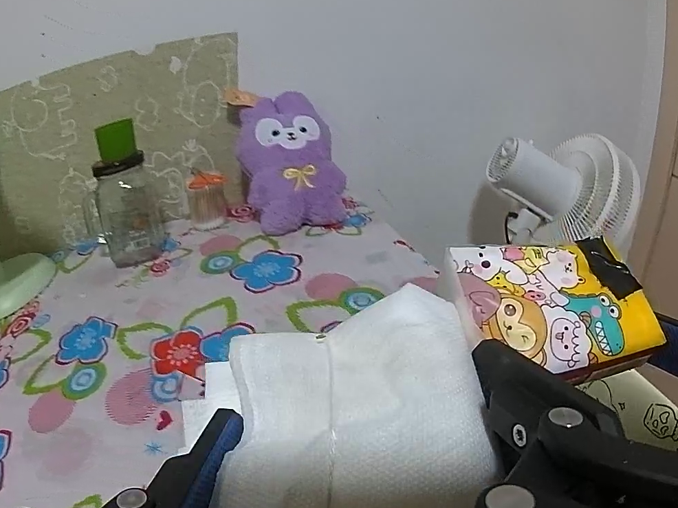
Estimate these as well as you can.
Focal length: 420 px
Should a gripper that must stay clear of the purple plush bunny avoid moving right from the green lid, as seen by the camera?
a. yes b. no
a. yes
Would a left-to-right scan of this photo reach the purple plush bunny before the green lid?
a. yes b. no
b. no
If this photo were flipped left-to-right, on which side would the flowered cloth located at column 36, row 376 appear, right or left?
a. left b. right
b. right
